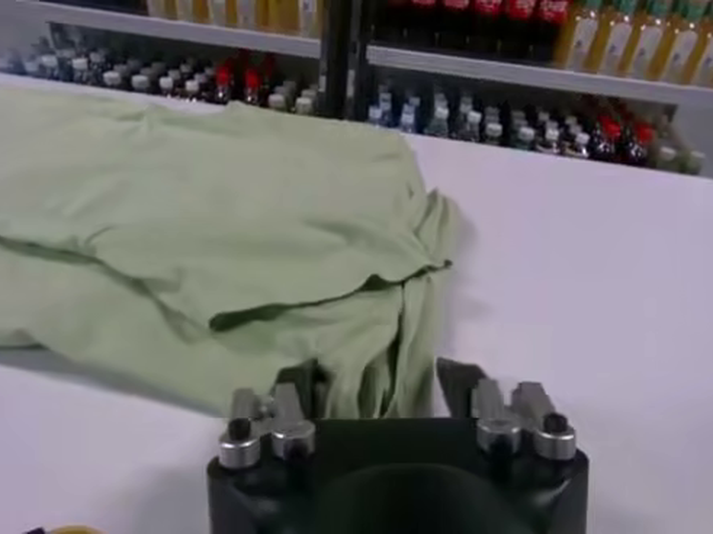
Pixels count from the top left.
Quick one: how much further out is point x=501, y=41 than point x=18, y=79?
57.9 centimeters

For the log: distance between point x=501, y=41 and point x=620, y=111?
43.2 centimeters

What's the z-distance of point x=275, y=214 from the camera?
34.5 centimeters

